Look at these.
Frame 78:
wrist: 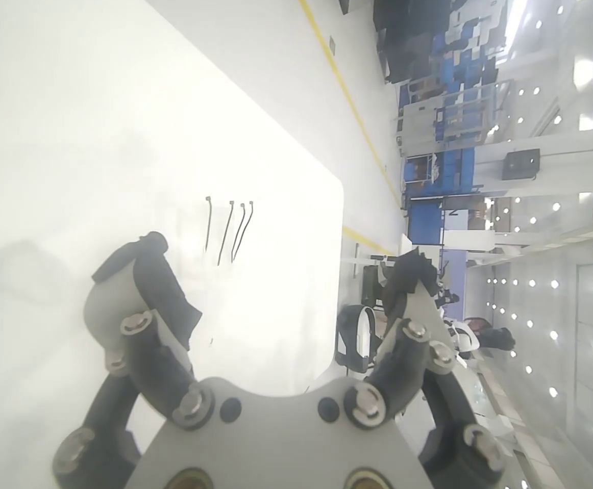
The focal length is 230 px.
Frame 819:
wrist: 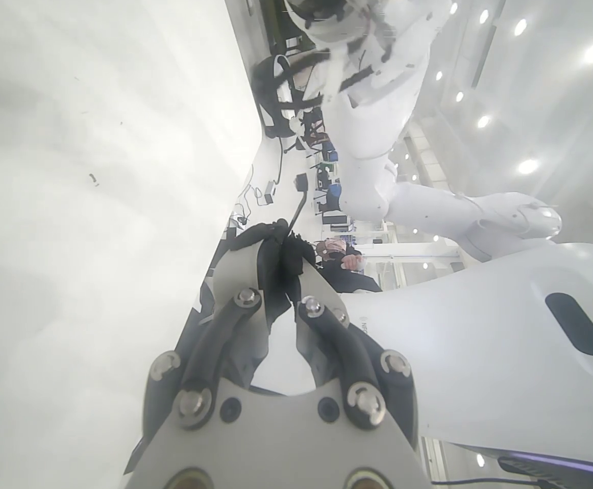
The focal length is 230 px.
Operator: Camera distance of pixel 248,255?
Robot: approximately 11.5 centimetres
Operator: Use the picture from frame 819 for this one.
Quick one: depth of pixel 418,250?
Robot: approximately 528.0 centimetres
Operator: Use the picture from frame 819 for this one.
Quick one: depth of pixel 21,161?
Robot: approximately 16.7 centimetres
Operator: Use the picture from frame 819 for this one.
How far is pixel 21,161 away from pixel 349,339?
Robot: approximately 26.6 centimetres
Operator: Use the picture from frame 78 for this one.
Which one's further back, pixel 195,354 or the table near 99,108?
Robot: pixel 195,354
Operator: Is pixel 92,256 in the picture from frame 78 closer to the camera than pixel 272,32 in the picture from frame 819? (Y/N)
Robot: Y
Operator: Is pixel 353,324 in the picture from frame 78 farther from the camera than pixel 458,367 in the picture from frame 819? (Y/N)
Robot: Y
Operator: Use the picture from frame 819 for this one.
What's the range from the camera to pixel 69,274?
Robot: approximately 19.3 centimetres
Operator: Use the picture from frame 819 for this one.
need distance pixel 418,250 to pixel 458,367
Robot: approximately 558.8 centimetres
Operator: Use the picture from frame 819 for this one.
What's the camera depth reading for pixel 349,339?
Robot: approximately 7.7 centimetres
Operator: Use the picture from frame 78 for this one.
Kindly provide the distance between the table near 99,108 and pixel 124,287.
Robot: approximately 22.5 centimetres
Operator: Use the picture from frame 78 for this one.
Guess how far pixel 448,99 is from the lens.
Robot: approximately 421.9 centimetres
